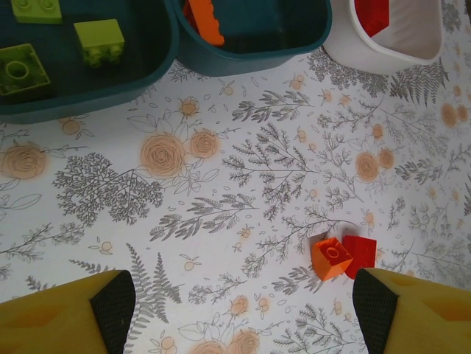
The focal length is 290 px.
Prompt: To put a marker next to the light green brick at (100,37) on the side farthest from the orange lego at (331,258), should it go on the left or right of the light green brick at (100,37) in the photo? Return JSON.
Response: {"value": "left"}

Prompt: If someone said the orange lego at (331,258) is to the right of the light green brick at (100,37) in this photo, would they be wrong? Return JSON.
Response: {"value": "no"}

